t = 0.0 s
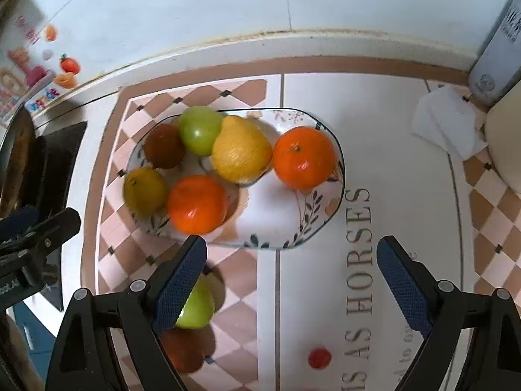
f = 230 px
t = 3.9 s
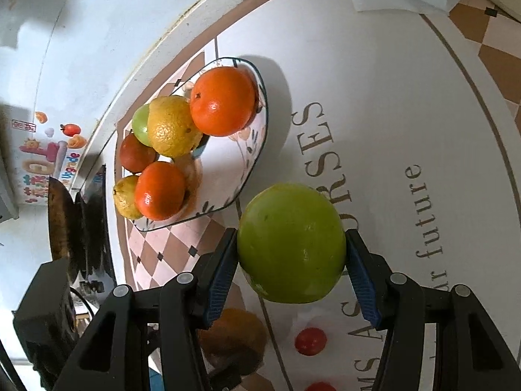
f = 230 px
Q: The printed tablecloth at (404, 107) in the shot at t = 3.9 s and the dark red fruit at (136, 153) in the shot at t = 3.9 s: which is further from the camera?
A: the dark red fruit
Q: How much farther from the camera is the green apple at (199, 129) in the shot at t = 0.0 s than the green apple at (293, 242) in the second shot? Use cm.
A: 14.3 cm
